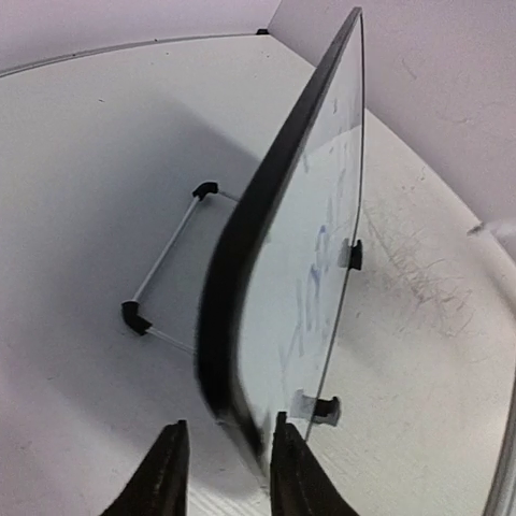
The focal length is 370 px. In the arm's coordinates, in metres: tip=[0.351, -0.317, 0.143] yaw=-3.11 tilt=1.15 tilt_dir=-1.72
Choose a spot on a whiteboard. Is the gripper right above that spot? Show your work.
Whiteboard: at (246, 335)
Going straight down, the gripper lands at: (150, 465)
Offset right in the image ≈ -0.016 m (measured in the arm's xy plane; from this camera angle, the point appears right of the landing spot)
Offset up in the image ≈ 0.011 m
Image right, in the arm's axes = (cos(yaw), sin(yaw)) = (cos(-3.11), sin(-3.11)) = (-1.000, -0.032)
Image up, in the arm's axes = (-sin(yaw), cos(yaw)) = (0.032, -1.000)
Move = offset right × image right + offset up × image up = -0.016 × (-1.000, -0.032) + 0.011 × (0.032, -1.000) = (0.016, -0.010) m
Goal = tip + move = (0.351, -0.317) + (0.016, -0.010) = (0.367, -0.327) m
Length of the move = √(0.016² + (-0.010)²) = 0.019 m
Lined up (within 0.02 m)? 0.019 < 0.02, so yes
